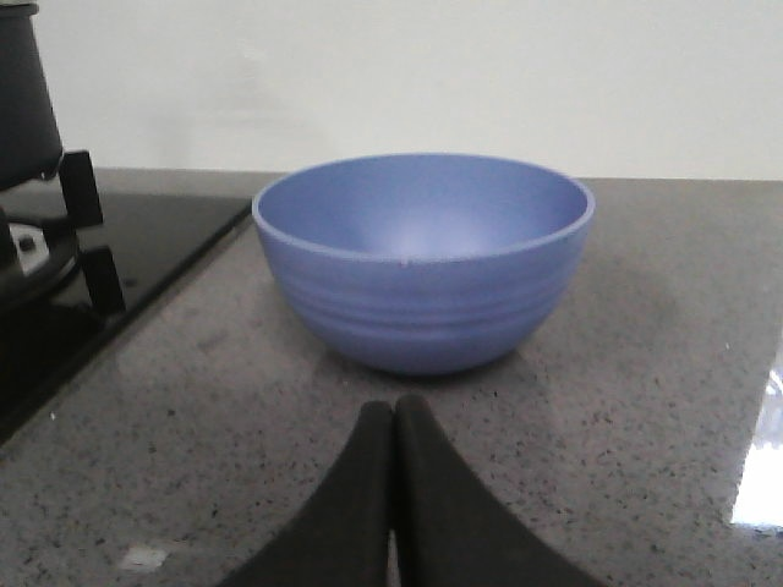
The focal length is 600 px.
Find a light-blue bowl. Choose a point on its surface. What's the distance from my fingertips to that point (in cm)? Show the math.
Where the fingertips would meet: pixel (399, 443), depth ≈ 11.7 cm
Light-blue bowl: pixel (422, 263), depth ≈ 20.1 cm
Forward = object depth - fingertip depth = 20.1 - 11.7 = 8.4 cm
Right of the fingertips ≈ 0.8 cm
Down from the fingertips ≈ -3.8 cm
Total distance = √(forward² + right² + down²) = √(8.4² + 0.8² + (-3.8)²) = 9.3 cm
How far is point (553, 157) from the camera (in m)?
0.567
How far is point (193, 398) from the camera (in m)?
0.258
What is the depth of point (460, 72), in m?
0.539
